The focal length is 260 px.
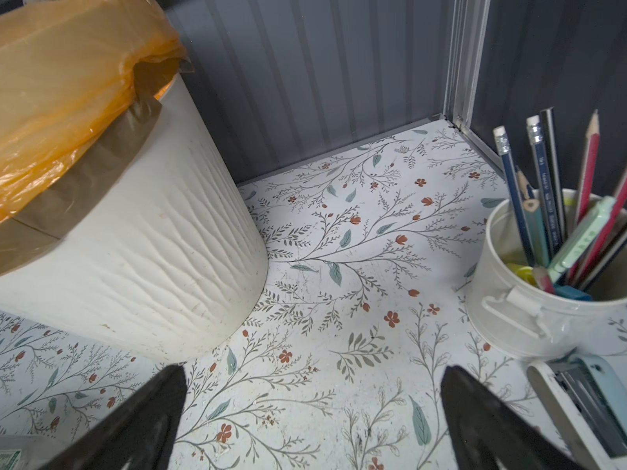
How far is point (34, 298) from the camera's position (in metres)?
0.189

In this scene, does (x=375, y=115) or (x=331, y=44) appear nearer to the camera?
(x=331, y=44)

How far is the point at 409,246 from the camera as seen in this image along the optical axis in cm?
34.5

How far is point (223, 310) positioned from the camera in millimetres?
304

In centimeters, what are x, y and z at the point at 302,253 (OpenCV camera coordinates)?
(-1.7, 2.5, 38.8)

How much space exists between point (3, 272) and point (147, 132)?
119mm

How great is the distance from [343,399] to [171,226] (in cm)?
22.2

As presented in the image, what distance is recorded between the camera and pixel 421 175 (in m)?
0.415

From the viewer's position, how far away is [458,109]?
1.648 feet

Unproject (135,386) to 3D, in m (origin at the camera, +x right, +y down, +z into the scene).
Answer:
(-0.222, 0.177, 0.333)

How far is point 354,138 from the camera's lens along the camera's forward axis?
542 mm

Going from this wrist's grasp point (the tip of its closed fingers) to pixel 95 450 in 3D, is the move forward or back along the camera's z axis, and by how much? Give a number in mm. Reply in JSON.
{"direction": "back", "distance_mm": 35}

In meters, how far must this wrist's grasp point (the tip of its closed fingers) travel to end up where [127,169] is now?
0.174

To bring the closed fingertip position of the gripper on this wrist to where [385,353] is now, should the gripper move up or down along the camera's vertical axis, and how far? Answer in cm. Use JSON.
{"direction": "down", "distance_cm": 6.8}

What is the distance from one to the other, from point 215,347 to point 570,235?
369 millimetres

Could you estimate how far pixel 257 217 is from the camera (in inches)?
18.16

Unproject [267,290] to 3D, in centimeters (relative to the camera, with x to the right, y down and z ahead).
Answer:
(-6.4, 7.1, 36.5)

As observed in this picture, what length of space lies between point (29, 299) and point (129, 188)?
105 mm

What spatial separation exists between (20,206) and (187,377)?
0.819 ft

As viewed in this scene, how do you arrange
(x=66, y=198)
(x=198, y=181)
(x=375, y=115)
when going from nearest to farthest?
(x=66, y=198) < (x=198, y=181) < (x=375, y=115)

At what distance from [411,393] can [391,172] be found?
305mm

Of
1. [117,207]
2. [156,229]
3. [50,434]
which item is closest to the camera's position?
[117,207]

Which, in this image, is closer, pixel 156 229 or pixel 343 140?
pixel 156 229

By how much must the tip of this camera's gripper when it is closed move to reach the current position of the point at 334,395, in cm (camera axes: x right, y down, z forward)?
(2.2, 10.3, 17.3)

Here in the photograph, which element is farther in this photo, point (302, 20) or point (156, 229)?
point (302, 20)

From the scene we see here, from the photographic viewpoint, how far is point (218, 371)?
0.316m

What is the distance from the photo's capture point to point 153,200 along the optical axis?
0.199 meters
